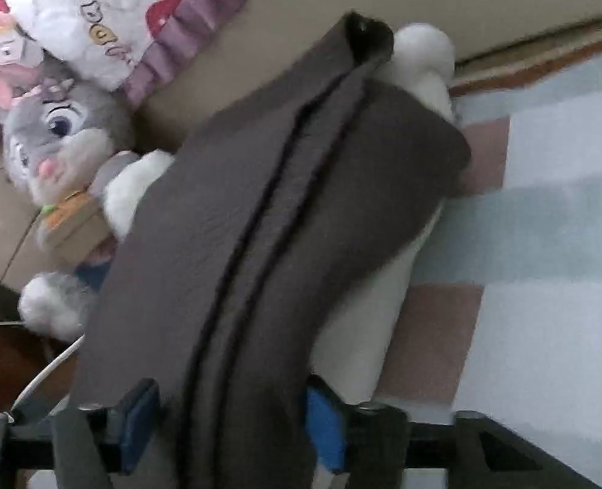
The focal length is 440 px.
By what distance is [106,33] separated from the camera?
427 mm

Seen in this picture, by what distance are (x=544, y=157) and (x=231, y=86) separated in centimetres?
32.8

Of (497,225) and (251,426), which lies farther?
(497,225)

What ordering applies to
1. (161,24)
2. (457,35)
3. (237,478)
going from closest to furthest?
(237,478), (457,35), (161,24)

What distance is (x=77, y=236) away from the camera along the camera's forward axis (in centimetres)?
54.9

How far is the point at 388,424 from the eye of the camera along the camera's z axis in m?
0.089

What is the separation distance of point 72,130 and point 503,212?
534 millimetres

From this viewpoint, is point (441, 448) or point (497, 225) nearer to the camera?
point (441, 448)

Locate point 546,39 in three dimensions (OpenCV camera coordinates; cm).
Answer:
(19.1, -15.6, 28.1)

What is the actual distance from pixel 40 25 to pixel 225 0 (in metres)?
0.268

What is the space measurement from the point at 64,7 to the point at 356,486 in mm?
521

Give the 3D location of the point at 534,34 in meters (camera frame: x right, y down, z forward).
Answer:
(0.178, -0.157, 0.279)

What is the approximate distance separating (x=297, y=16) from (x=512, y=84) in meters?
0.182

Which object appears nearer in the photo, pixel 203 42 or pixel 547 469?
pixel 547 469

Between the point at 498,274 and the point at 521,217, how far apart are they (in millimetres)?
39

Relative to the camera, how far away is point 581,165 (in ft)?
0.782

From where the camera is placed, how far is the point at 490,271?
0.835ft

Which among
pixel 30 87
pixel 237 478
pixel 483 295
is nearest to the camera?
pixel 237 478

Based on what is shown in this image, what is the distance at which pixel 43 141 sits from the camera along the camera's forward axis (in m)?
0.533

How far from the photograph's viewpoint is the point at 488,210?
0.277 metres

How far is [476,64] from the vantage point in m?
0.338

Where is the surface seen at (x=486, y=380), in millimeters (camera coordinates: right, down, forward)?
(101, 68, 219)

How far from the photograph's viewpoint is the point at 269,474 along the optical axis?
0.129m
